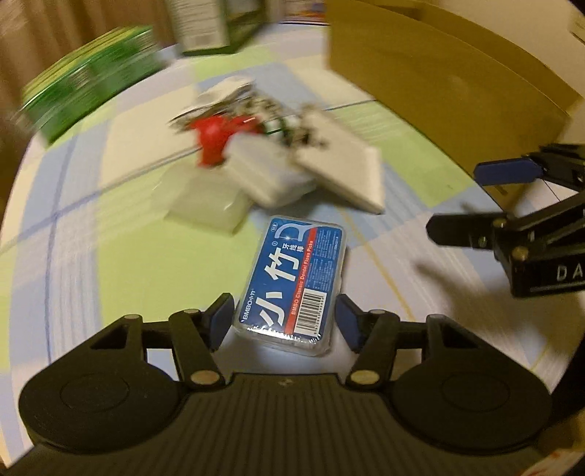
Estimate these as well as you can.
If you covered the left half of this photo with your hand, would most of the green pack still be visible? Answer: no
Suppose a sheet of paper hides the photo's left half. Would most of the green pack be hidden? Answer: yes
